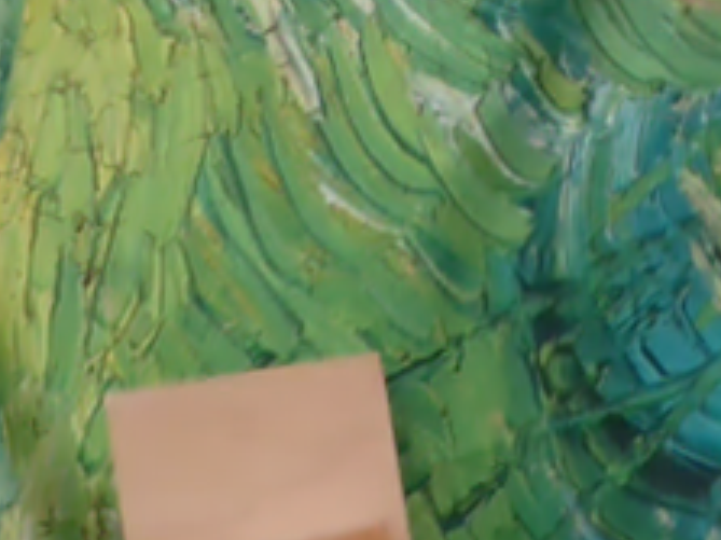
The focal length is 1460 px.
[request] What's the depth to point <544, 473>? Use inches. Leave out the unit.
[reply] 14.7
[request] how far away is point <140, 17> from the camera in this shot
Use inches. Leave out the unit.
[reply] 15.1
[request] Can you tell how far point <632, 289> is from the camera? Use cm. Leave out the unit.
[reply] 38.1
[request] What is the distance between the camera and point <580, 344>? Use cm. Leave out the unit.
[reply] 37.9
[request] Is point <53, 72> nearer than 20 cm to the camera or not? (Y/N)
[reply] N
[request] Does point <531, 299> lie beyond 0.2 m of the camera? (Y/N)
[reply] Y
